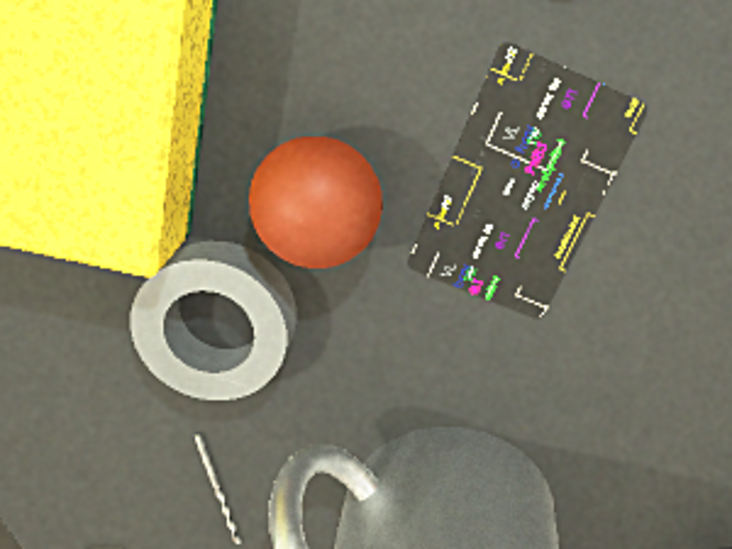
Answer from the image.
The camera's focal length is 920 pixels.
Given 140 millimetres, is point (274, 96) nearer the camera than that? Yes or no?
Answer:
no
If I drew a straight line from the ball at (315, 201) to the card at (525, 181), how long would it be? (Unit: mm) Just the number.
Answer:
77
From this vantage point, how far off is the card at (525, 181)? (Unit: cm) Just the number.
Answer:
31.6
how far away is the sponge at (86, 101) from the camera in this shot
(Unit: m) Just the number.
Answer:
0.282
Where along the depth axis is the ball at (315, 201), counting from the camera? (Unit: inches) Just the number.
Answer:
11.2
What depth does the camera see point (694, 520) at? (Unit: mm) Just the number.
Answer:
361
